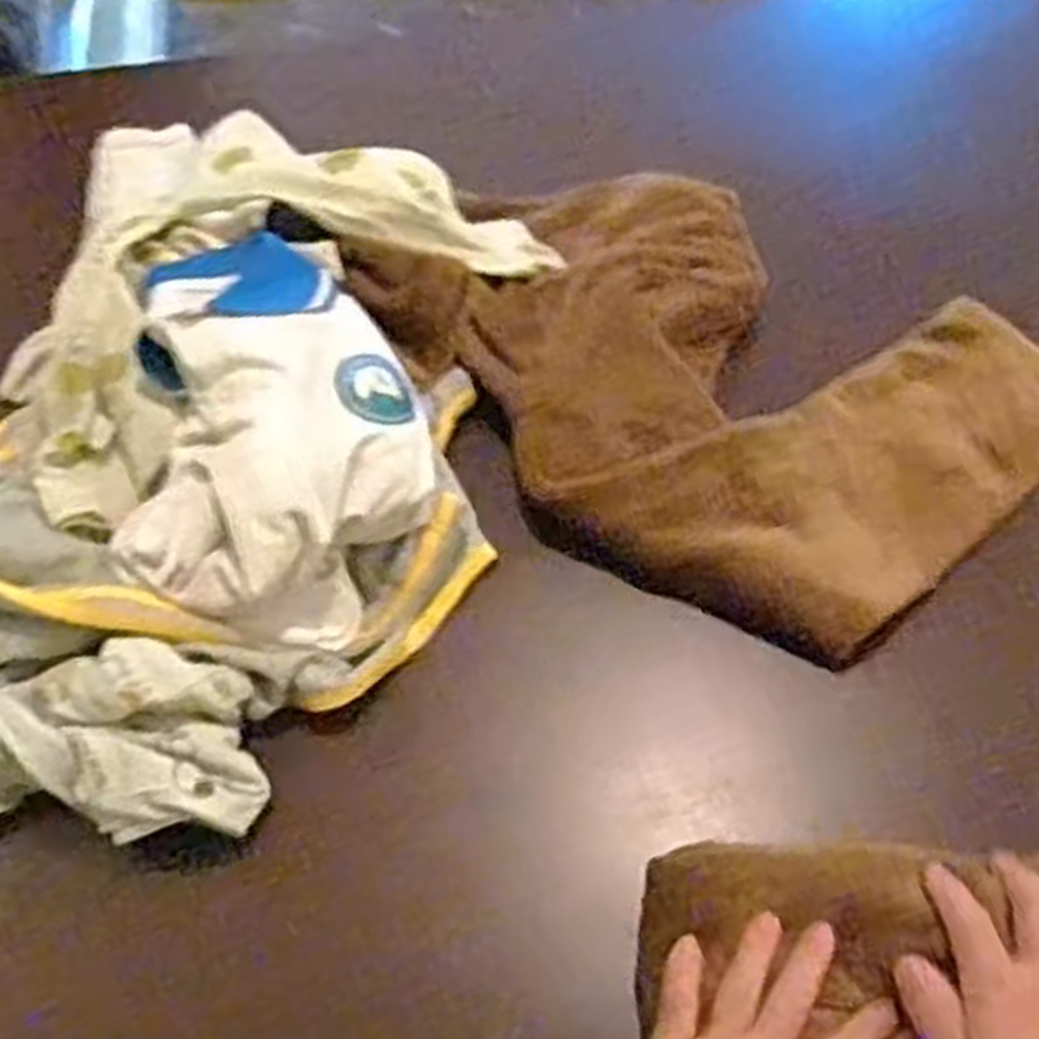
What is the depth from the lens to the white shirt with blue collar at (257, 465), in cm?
76.1
